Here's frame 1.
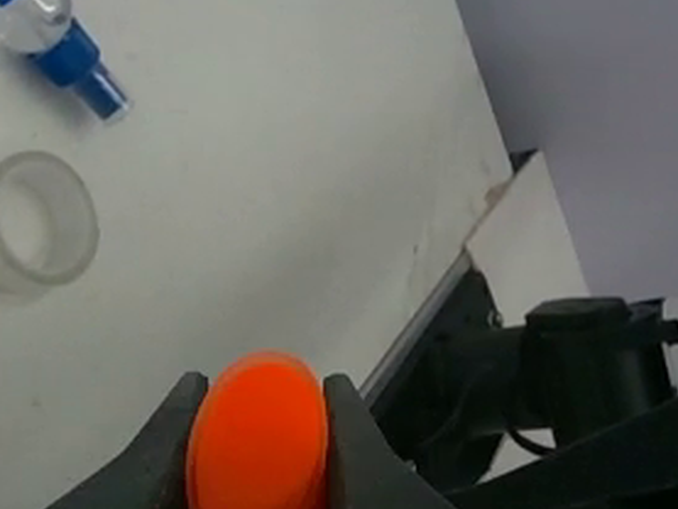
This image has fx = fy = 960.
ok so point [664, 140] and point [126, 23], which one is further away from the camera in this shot point [664, 140]
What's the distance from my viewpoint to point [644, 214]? 805 mm
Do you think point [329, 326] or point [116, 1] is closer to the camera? point [116, 1]
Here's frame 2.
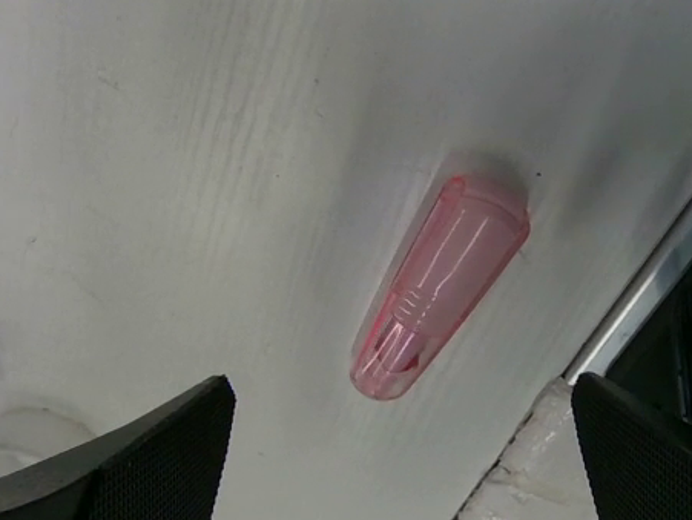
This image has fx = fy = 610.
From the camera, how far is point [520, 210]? 165 mm
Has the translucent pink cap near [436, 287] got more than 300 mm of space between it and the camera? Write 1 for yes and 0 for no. 0
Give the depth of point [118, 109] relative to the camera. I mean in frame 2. 176 mm
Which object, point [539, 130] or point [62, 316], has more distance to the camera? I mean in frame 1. point [539, 130]
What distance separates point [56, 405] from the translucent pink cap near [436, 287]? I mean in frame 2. 164 mm
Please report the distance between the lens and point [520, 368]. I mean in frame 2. 199 mm
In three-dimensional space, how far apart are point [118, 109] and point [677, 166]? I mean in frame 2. 153 mm
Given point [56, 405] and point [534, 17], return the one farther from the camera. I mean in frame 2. point [56, 405]
